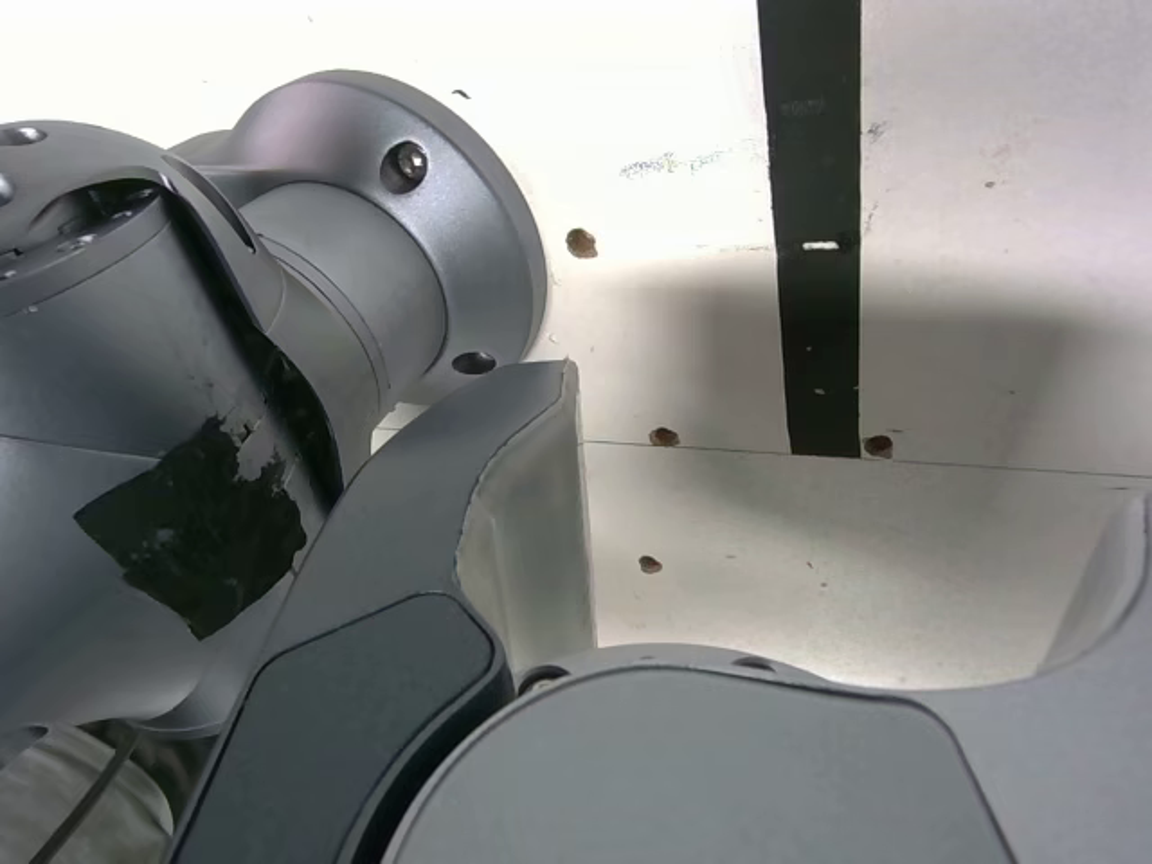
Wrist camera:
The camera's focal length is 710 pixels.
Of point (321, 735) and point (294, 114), point (321, 735) is higher.
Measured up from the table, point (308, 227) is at 43 millimeters.
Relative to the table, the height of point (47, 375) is 113 millimeters.
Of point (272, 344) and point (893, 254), point (893, 254) is lower.
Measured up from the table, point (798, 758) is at 142 millimeters.
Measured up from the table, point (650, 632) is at 0 millimeters.
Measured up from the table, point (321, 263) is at 51 millimeters.
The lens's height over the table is 169 millimeters.
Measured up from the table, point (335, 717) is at 148 millimeters.
